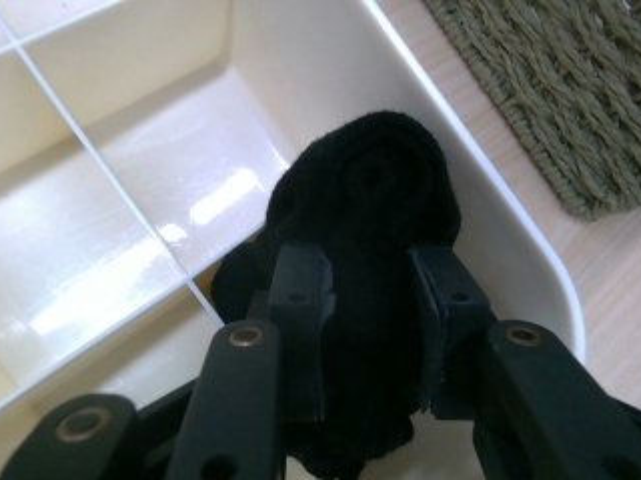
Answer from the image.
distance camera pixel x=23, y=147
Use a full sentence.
Pixel x=23, y=147 appears at a camera distance of 5.0 inches.
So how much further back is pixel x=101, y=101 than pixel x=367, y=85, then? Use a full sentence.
Taking pixel x=367, y=85 as the reference, pixel x=101, y=101 is farther away by 1.3 inches.
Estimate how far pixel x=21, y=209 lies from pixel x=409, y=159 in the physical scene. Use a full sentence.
Measured point to point, pixel x=409, y=159 and pixel x=21, y=209 are 4.8 inches apart.
